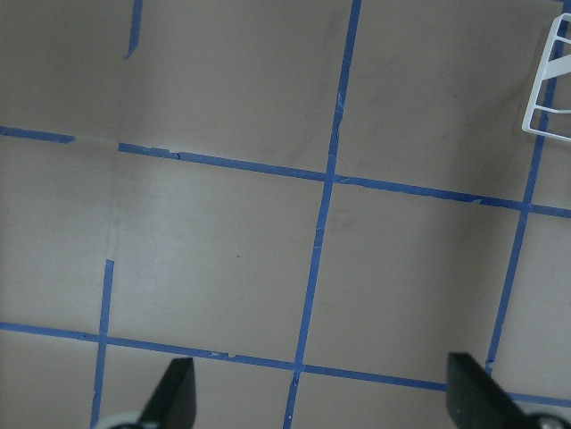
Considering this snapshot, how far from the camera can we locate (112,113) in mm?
483

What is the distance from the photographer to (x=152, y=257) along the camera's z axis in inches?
19.90

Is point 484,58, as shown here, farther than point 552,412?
No

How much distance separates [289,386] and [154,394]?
44.0 centimetres

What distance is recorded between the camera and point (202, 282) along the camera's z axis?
0.510m

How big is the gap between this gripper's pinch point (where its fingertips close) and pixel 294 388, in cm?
40.2

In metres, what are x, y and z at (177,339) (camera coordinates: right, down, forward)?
(-0.138, 0.155, 0.519)

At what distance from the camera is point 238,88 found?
48.0cm

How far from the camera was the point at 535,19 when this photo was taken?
1.542 ft

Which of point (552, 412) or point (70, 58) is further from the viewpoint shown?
point (552, 412)

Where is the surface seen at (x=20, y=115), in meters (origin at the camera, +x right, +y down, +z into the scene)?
(-0.312, -0.116, 0.483)

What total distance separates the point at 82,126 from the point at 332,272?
0.343 metres

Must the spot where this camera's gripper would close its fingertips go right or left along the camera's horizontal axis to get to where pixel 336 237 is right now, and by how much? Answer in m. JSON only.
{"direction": "right", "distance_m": 0.048}

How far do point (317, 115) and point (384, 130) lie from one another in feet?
0.266

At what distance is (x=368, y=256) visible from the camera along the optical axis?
505mm

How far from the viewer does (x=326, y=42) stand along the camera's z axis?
474mm

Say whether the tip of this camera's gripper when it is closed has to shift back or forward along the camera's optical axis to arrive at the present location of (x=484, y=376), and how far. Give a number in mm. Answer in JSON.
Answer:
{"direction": "back", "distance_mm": 35}

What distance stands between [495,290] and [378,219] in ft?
0.563

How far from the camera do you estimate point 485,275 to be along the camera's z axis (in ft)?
1.669

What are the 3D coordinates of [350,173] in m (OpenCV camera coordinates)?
(0.075, -0.048, 0.492)

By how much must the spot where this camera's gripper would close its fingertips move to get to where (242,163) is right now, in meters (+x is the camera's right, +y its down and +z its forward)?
(-0.065, -0.118, 0.331)

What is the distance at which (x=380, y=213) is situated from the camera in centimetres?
49.8

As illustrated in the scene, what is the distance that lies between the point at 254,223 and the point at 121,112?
0.663 ft

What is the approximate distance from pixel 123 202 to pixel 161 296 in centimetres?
12.3

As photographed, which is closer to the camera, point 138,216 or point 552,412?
point 138,216
